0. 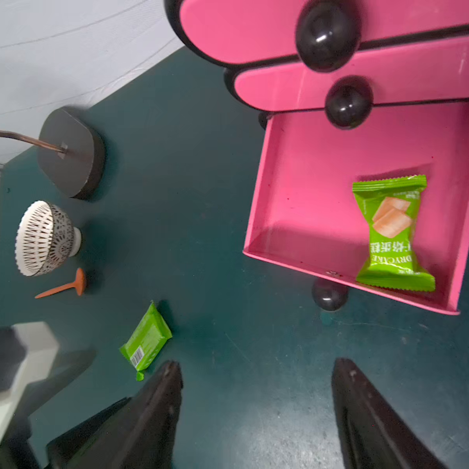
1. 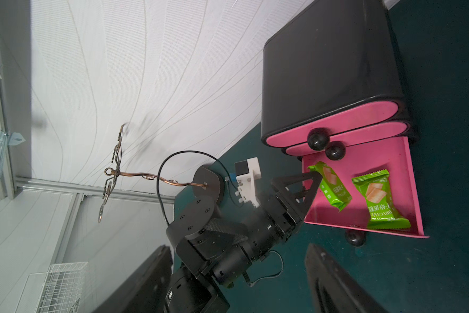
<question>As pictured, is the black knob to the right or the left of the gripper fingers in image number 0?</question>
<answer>Right</answer>
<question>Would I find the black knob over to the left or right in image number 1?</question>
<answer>Right</answer>
